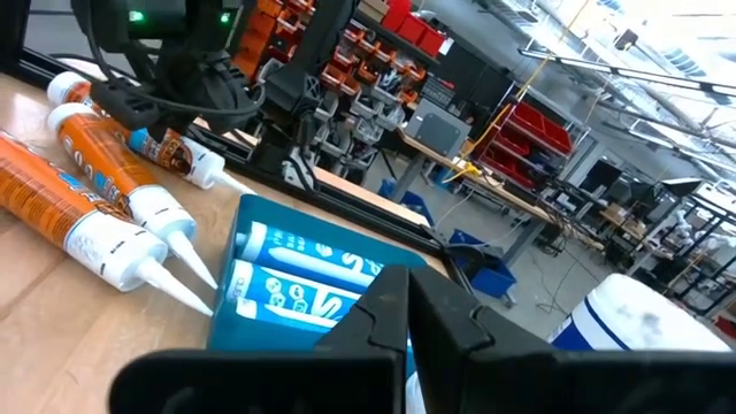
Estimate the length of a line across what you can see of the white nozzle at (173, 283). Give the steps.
Actual span ≈ 5.8 cm
Endpoints: (140, 264), (204, 302)
Span in the image = √((204 − 140)² + (302 − 264)²) = 74 px
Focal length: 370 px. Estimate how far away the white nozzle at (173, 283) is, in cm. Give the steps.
Depth = focal length × actual span / span in the image = 370 × 5.8 / 74 = 29.0 cm
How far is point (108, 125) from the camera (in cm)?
41.5
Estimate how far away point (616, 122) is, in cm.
469.8
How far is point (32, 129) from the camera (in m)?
0.41
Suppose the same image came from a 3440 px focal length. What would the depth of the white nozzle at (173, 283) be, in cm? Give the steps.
Depth = focal length × actual span / span in the image = 3440 × 5.8 / 74 = 269.6 cm
